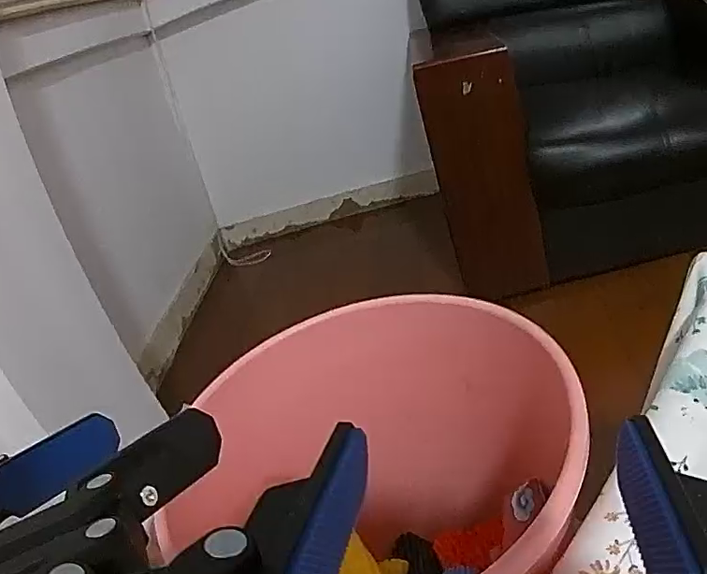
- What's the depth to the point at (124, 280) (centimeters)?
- That's 142.7 centimeters.
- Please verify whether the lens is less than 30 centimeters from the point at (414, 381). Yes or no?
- no
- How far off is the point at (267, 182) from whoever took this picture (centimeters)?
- That's 194.3 centimeters.
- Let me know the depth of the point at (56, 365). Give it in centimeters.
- That's 80.1 centimeters.
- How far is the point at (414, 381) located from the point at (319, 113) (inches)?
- About 61.5 inches apart.
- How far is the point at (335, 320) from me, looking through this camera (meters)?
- 0.366 meters or so.
